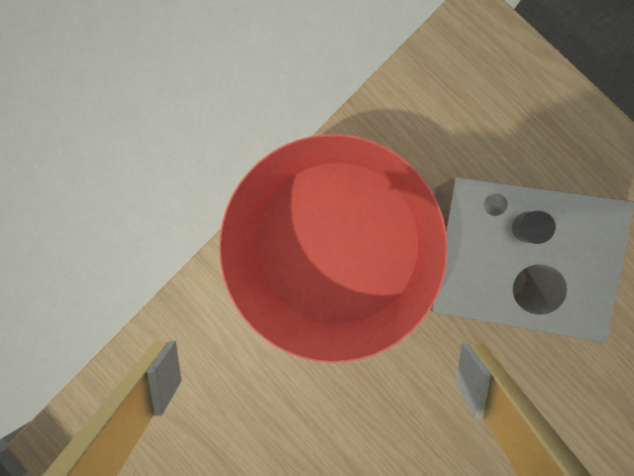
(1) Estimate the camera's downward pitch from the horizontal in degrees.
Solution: approx. 83 degrees
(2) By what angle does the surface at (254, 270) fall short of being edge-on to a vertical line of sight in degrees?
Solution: approx. 1 degree
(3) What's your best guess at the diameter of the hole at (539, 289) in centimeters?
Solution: approx. 3.9 centimetres
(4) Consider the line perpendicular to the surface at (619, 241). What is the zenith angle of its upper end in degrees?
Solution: approx. 0 degrees
